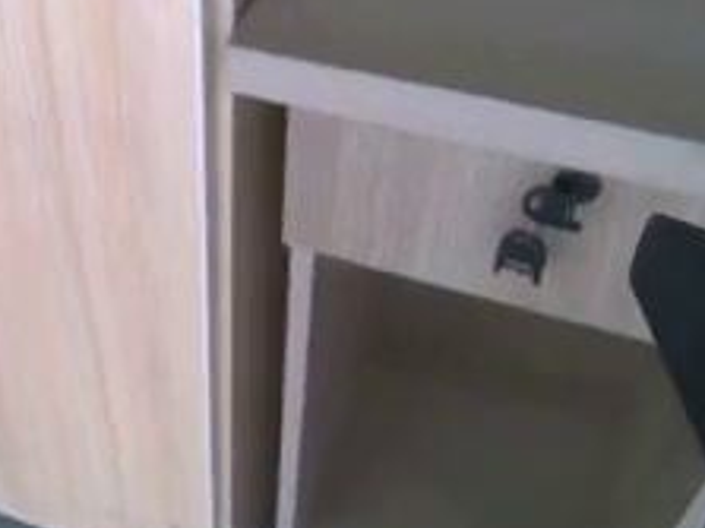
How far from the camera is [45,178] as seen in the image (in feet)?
1.998

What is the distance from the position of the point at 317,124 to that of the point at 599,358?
647 mm

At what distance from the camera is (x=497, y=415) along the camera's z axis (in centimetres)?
106.6

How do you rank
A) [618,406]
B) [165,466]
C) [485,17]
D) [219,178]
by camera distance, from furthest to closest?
[618,406], [165,466], [219,178], [485,17]

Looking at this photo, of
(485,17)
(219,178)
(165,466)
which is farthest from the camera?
(165,466)

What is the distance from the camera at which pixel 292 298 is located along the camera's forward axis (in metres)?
0.676

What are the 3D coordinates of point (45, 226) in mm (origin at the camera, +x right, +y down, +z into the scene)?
(-194, -24, 641)

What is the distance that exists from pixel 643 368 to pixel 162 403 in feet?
1.808

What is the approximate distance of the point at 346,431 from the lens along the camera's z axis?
40.67 inches

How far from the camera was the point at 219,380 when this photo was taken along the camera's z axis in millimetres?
739

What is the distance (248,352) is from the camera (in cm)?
74.5

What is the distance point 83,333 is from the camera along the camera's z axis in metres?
0.718

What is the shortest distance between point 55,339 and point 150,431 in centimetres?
11.0

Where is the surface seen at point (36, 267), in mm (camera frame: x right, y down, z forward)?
(-212, 2, 677)

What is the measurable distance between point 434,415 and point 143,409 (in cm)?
37.6

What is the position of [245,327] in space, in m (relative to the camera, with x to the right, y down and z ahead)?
(-0.074, 0.044, 0.715)

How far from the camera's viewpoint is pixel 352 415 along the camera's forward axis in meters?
1.042

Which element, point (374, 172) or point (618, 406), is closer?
point (374, 172)

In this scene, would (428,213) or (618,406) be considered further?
(618,406)

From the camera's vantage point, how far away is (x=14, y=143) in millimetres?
595

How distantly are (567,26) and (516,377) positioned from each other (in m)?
0.604

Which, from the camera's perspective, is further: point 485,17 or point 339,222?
point 339,222

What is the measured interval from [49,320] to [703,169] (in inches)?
17.08
